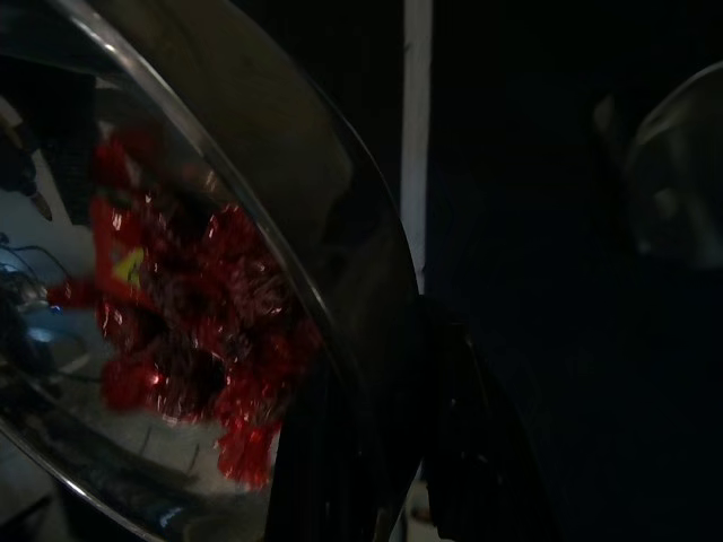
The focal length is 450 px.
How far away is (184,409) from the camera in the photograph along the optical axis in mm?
174

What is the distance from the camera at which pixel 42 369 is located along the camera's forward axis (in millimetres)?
204

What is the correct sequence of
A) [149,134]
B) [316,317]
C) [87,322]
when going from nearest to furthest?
[316,317] < [149,134] < [87,322]

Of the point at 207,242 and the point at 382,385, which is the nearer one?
the point at 382,385

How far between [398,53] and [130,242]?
519mm

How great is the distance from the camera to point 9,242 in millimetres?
176

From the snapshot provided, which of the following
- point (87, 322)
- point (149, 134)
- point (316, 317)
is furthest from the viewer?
point (87, 322)

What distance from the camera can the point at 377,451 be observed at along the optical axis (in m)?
0.07

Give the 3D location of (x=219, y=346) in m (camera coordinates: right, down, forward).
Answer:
(-0.045, 0.024, 0.143)

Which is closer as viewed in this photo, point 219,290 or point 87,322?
point 219,290

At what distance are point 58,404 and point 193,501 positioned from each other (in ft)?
0.26

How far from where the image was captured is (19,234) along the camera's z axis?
0.17m

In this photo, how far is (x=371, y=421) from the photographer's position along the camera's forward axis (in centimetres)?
6.8

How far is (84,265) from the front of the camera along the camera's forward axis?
177mm

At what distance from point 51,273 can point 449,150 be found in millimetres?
494

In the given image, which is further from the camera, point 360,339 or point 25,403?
point 25,403

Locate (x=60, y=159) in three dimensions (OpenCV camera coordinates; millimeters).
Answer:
(-102, -38, 150)

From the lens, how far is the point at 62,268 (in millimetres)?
181

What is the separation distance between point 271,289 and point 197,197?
0.122 feet

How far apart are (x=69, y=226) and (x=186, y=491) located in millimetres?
119

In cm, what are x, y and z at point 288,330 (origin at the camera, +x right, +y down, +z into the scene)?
(-2.2, 1.7, 13.6)

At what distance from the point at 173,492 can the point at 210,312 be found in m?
0.10

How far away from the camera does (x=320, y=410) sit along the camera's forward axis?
67 mm
